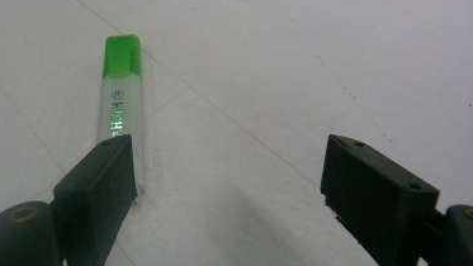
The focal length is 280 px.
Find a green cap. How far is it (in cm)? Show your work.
Position in the image: (122, 44)
Edges: (105, 55), (140, 55)
Apparent span = 140 - 105 = 35 px
Actual span ≈ 2.2 cm
Distance = focal length * actual span / apparent span = 280 * 2.2 / 35 = 17.6 cm
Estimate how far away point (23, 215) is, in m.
0.06
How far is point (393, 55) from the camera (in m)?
0.21
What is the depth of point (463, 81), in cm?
19.4
